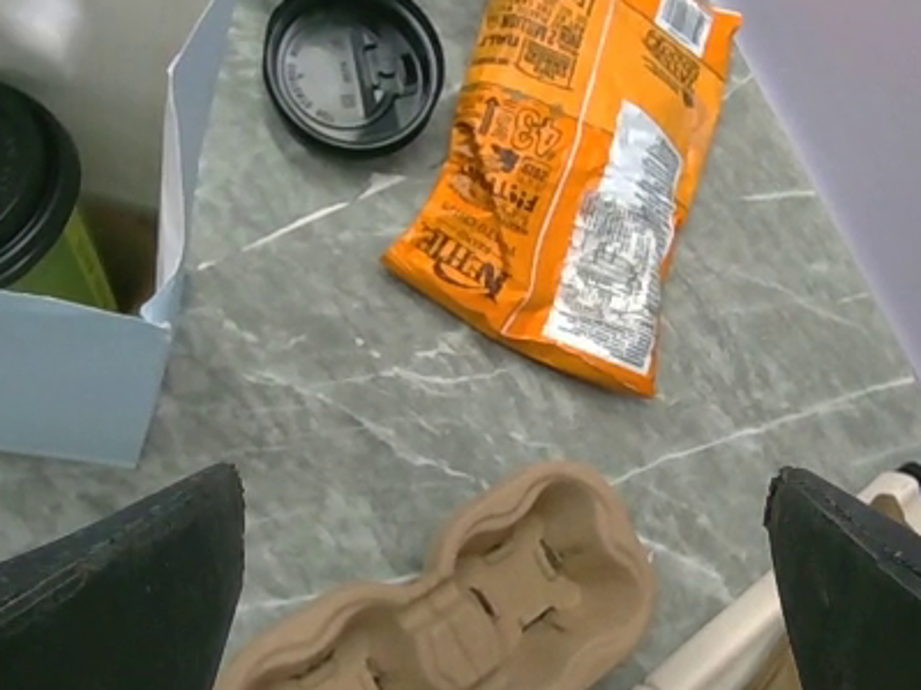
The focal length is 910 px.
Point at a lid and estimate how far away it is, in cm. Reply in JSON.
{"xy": [354, 58], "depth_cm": 48.0}
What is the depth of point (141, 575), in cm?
11.0
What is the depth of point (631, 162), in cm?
52.0
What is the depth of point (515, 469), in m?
0.502
